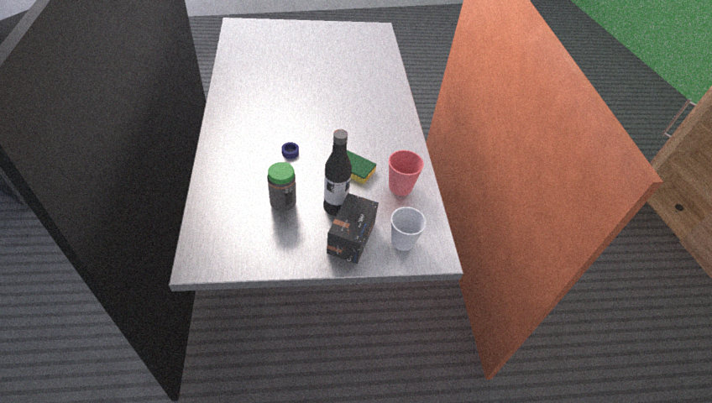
### Tell me the distance between the bottle located at (x=337, y=174) and the box located at (x=352, y=227). Answer in m.
Approx. 0.121 m

### Can you measure point (x=291, y=183) to the cup located at (x=406, y=224), in m?
Approx. 0.280 m

### In this photo, does the bottle located at (x=337, y=174) lie less than 0.4 m from the point the shot was taken from? Return a boolean.
False

### What's the depth of the box located at (x=352, y=227) in this frame, in m?
Approx. 0.953 m

### Give me the depth of the jar located at (x=281, y=185). Answer in m.
Approx. 0.997 m

### Which has more distance from the camera: the cup located at (x=406, y=224) or point (x=44, y=214)?
The cup located at (x=406, y=224)

